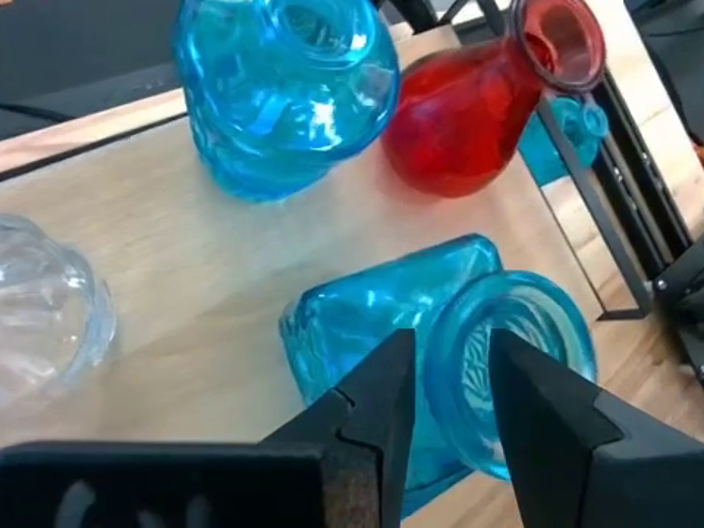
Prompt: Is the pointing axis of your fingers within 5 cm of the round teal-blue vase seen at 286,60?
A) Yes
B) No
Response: B) No

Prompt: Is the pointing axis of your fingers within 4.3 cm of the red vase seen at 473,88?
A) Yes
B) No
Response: B) No

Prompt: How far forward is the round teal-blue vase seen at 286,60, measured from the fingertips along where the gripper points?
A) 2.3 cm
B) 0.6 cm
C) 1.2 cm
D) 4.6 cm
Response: D) 4.6 cm

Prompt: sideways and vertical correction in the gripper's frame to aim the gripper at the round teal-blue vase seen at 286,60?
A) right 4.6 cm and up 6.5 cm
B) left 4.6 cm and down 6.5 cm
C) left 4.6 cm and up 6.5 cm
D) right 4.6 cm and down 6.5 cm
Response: C) left 4.6 cm and up 6.5 cm

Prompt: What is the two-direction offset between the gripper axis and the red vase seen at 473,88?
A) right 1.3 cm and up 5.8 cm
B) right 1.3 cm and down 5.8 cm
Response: A) right 1.3 cm and up 5.8 cm

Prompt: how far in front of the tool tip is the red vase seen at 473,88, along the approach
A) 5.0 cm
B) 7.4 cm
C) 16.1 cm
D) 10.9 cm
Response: D) 10.9 cm

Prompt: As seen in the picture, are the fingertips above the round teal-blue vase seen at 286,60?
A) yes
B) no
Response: B) no

